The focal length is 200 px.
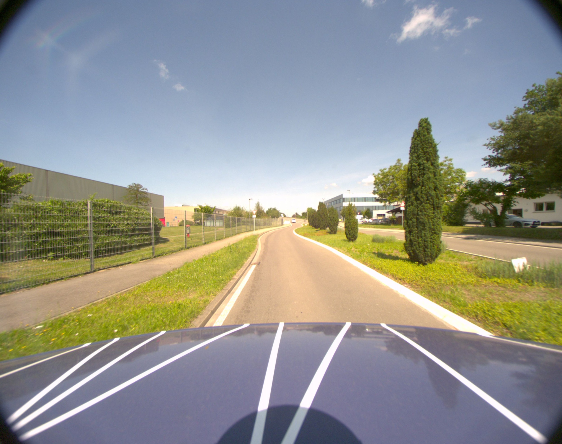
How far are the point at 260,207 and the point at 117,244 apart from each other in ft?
200

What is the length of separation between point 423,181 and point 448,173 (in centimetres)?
2832

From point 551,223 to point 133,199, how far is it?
8571cm

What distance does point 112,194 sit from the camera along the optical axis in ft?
174

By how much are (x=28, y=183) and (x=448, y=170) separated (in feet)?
137

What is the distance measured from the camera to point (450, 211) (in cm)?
2233

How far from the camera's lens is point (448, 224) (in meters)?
22.6

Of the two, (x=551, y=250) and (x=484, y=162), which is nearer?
(x=551, y=250)

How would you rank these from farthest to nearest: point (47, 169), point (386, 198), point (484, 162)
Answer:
point (47, 169)
point (386, 198)
point (484, 162)

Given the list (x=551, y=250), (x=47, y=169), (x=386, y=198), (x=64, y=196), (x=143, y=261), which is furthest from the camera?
(x=64, y=196)

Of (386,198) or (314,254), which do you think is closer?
(314,254)

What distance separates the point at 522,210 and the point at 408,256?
34.0 m

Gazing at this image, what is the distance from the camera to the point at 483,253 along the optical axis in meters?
8.92

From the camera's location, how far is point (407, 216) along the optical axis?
5.73 m

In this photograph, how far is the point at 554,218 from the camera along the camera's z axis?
22.7 metres

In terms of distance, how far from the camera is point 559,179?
1042 centimetres

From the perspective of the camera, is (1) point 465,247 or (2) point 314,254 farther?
(1) point 465,247

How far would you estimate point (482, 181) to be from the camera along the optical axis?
20.3 m

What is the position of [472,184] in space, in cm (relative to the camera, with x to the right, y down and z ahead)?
(2006, -414, 2077)

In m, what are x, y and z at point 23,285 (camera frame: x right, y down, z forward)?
(-6.19, 1.48, 4.73)

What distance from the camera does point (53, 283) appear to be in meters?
5.03

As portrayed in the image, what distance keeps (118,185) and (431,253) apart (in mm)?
71397

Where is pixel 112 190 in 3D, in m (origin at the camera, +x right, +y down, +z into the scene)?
(-45.64, -9.08, 53.18)
